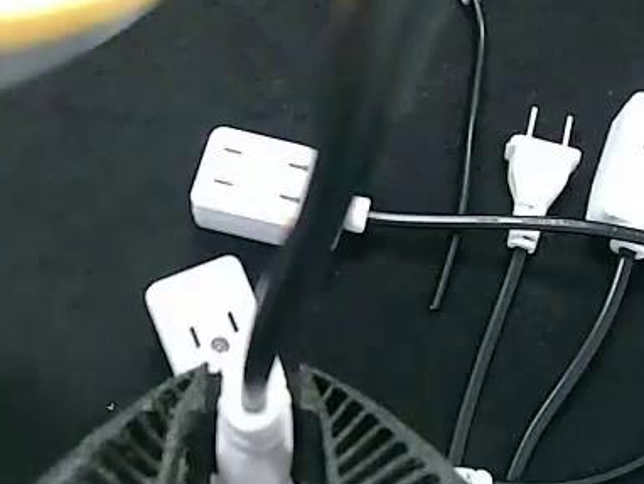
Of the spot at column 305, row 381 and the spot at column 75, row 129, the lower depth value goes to the spot at column 305, row 381.
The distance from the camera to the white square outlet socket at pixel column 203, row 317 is 22 cm.
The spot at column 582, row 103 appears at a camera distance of 27 cm.
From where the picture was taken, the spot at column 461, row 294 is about 24 cm away.
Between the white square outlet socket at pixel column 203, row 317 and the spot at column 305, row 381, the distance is 11 cm.
